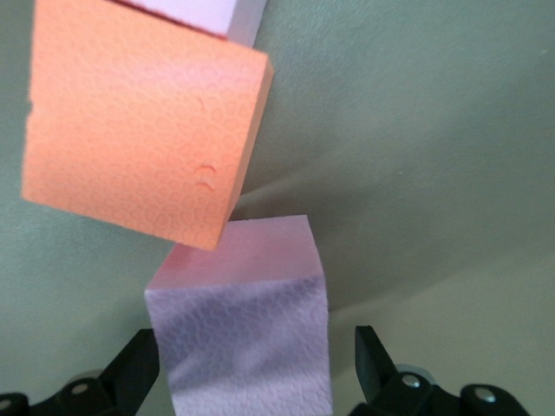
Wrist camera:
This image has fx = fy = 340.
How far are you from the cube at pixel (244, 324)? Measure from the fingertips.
2.3 in.
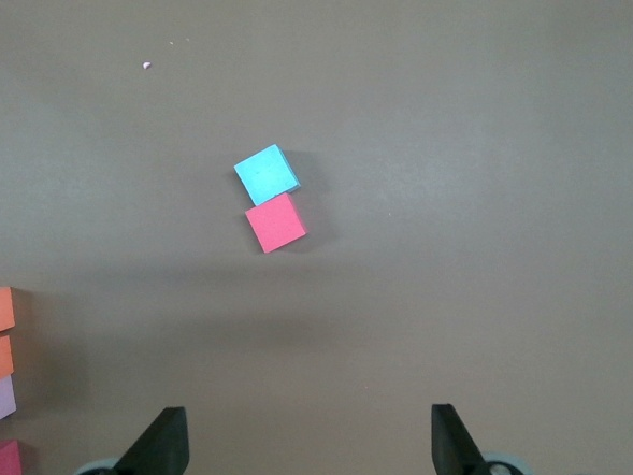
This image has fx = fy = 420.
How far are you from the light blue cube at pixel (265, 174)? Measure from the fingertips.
16.1 in.
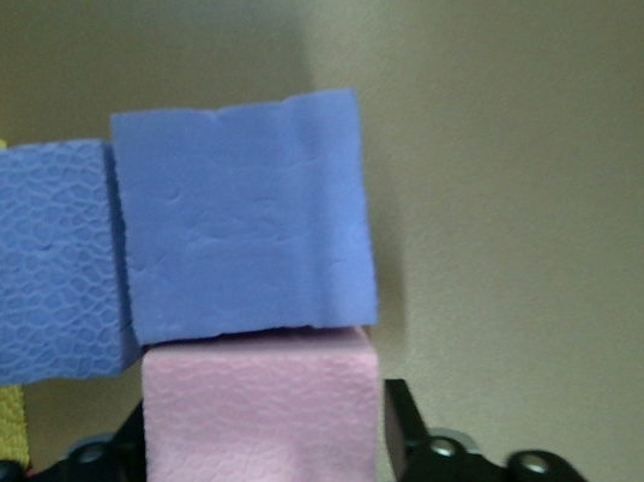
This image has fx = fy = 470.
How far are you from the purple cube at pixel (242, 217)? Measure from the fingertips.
3.1 in.
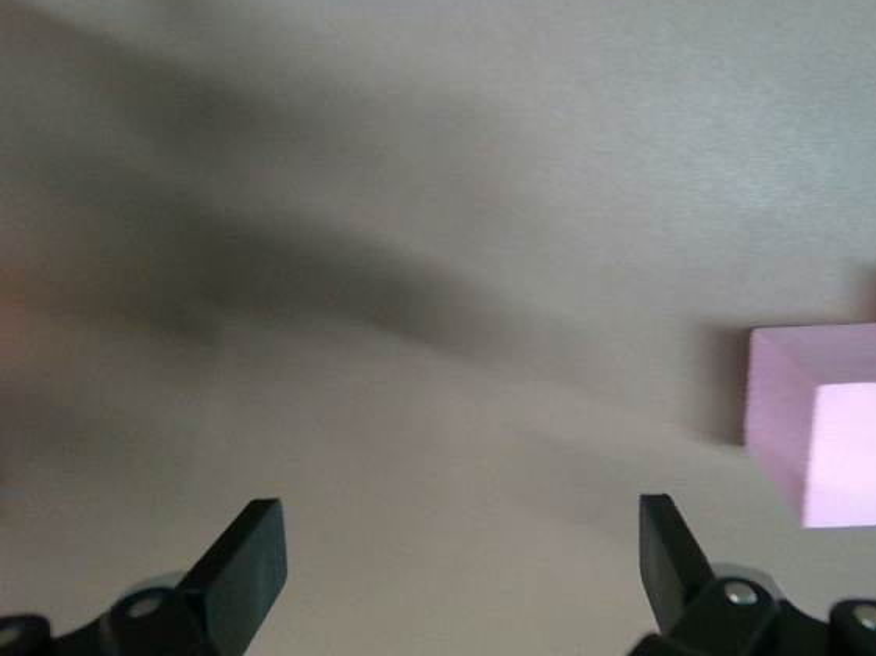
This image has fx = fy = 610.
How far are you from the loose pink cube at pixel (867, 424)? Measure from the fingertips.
6.0 in.
